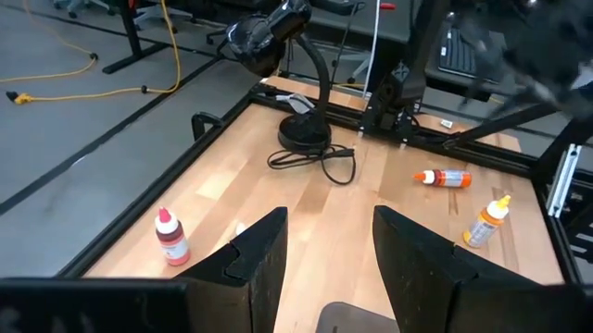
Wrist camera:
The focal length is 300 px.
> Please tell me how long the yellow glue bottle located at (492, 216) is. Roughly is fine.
11 centimeters
